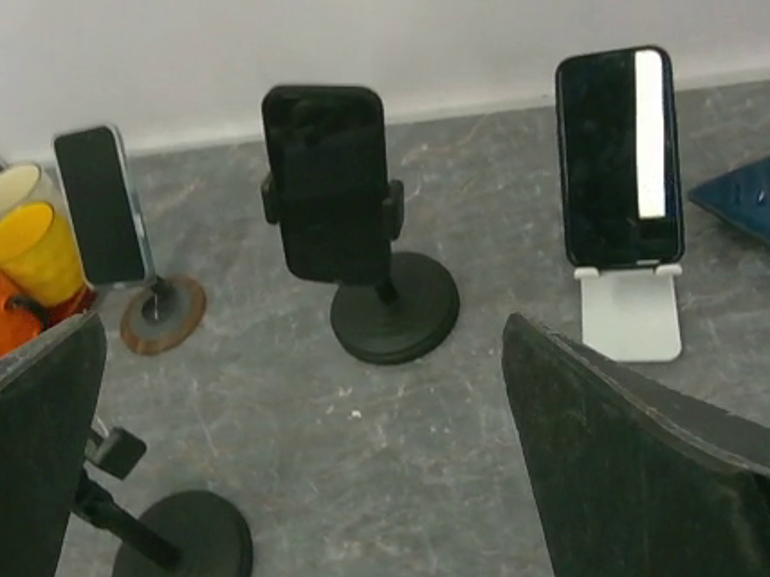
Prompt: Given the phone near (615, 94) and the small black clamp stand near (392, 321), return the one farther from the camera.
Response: small black clamp stand

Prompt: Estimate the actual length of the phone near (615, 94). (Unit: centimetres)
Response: 14.7

